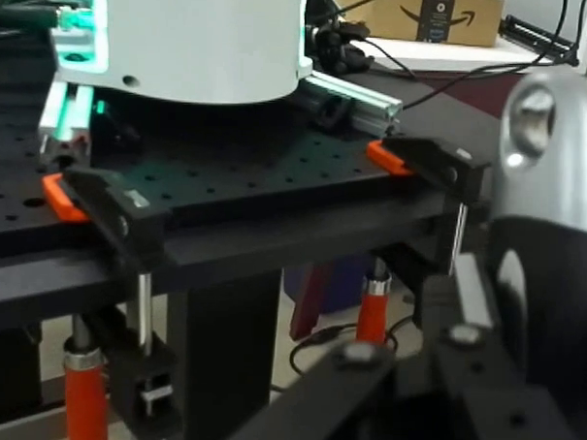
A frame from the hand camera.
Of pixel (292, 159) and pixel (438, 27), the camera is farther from pixel (438, 27).
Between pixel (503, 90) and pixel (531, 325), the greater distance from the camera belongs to pixel (503, 90).
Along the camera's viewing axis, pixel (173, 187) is 0.407 m out.
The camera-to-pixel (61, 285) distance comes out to 0.331 m.
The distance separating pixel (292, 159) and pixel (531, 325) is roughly 0.328 m.
